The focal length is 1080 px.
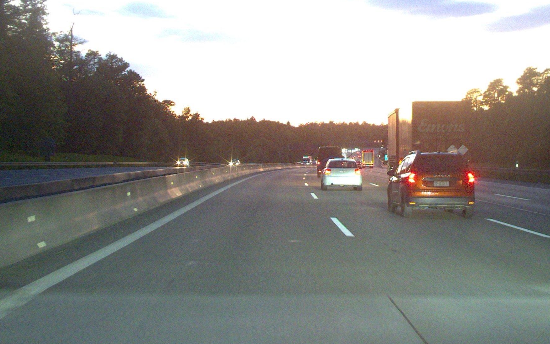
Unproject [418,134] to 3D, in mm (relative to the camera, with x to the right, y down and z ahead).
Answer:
(6453, -1670, 48307)

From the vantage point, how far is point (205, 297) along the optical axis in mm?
11717

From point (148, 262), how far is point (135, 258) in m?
0.74

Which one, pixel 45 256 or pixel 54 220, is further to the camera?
pixel 54 220

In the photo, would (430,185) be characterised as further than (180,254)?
Yes

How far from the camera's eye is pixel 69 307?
35.9 ft

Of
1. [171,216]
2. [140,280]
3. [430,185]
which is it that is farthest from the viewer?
[171,216]

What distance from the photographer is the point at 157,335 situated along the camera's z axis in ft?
30.9

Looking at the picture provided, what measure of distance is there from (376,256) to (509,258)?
207cm

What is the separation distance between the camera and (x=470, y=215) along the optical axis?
25.1 meters

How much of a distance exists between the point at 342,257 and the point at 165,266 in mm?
3078

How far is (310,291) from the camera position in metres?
12.3

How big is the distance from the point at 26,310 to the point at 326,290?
352cm

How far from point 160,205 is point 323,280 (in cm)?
1741

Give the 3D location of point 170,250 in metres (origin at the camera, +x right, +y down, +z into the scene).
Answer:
(-1.71, 1.28, 17.70)

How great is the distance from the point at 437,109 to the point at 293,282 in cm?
3369

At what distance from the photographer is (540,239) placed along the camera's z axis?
20.9 meters

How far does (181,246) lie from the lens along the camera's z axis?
18.6 m

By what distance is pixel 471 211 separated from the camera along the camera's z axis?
963 inches

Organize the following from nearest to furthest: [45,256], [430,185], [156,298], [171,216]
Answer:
[156,298], [45,256], [430,185], [171,216]

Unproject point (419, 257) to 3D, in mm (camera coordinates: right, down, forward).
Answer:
(2249, 1325, 16813)

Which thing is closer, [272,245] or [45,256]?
[45,256]

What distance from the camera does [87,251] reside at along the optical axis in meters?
17.4
